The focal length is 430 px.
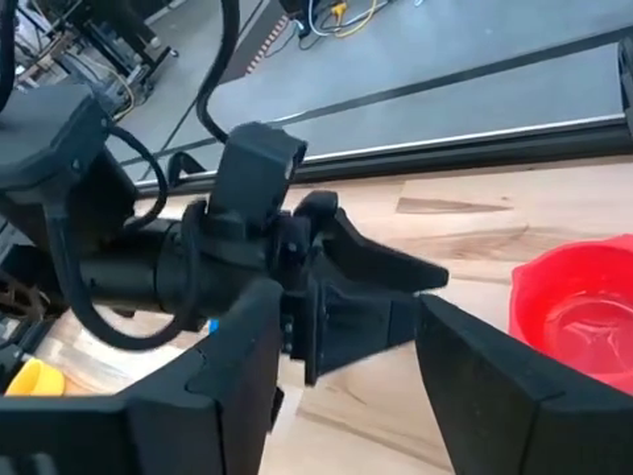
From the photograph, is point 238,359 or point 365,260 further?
point 365,260

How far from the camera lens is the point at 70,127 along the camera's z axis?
0.539ft

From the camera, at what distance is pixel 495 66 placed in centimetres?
188.2

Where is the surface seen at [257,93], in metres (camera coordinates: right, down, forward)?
(-0.433, -1.062, 3.146)

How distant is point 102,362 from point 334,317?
1.491 ft

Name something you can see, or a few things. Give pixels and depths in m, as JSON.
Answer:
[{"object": "pink cup", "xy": [600, 310], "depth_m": 0.263}]

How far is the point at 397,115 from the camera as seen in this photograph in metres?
2.07

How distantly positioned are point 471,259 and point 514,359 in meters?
0.28

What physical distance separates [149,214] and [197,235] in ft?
0.13

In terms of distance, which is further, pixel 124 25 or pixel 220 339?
pixel 124 25

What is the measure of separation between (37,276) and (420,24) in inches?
104.53

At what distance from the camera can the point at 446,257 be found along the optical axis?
35.2cm

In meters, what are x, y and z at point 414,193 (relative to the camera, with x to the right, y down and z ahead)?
(0.094, -0.042, 0.414)

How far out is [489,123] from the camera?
1703mm

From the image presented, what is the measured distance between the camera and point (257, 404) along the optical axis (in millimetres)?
80

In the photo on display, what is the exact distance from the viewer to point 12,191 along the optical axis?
0.16 m

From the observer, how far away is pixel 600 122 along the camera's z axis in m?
0.33

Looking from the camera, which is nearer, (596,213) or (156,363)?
(596,213)
